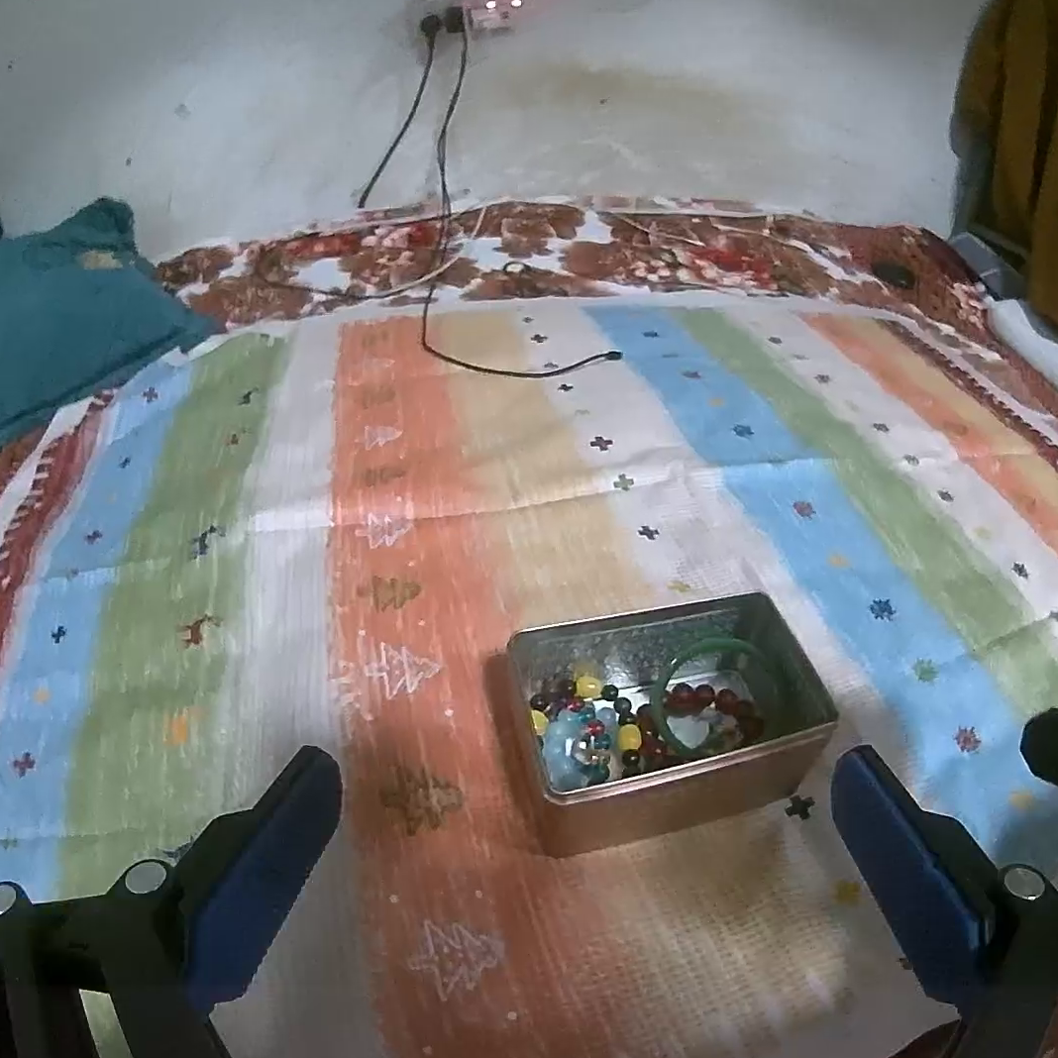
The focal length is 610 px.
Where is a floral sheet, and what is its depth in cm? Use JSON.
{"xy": [274, 546], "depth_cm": 40.2}
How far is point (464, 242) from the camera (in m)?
0.874
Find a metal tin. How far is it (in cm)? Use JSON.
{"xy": [626, 649], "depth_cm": 32.2}
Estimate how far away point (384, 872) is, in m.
0.251
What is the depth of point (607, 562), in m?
0.428
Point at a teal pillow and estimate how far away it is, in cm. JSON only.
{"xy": [98, 309], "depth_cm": 56.7}
